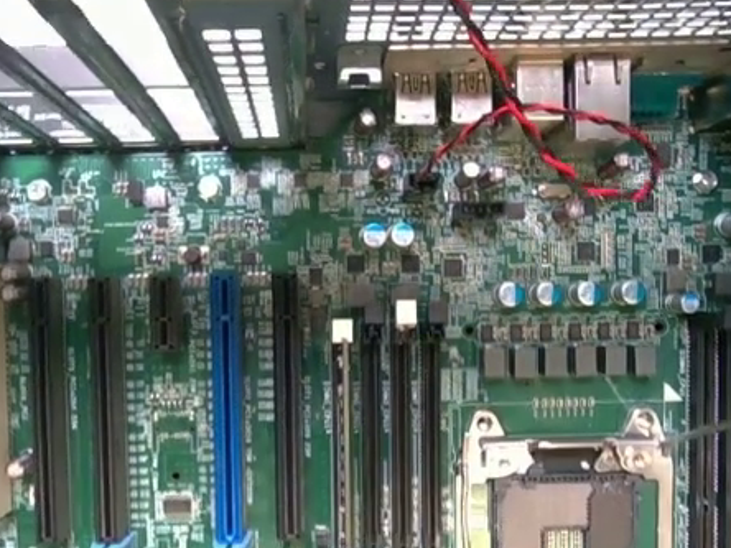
farther from viewpoint point 101,384 vs point 420,12 = point 101,384
distance from point 549,537 to point 295,125 = 165 millimetres
camera range to point 412,361 = 225 millimetres
depth to point 549,537 = 226 millimetres
point 295,125 camera depth = 204 millimetres
